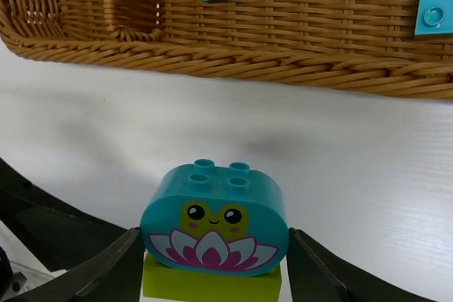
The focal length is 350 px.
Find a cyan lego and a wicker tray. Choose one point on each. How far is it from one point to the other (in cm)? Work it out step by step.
Cyan lego: at (213, 219), depth: about 13.9 cm
Wicker tray: at (325, 28), depth: about 21.5 cm
Difference in the image plane: about 13.1 cm
Depth difference = 21.5 - 13.9 = 7.6 cm
Total distance = sqrt(difference in the image plane^2 + depth difference^2) = sqrt(13.1^2 + 7.6^2) = 15.1 cm
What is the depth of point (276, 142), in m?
0.255
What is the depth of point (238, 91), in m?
0.257
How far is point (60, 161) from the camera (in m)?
0.368
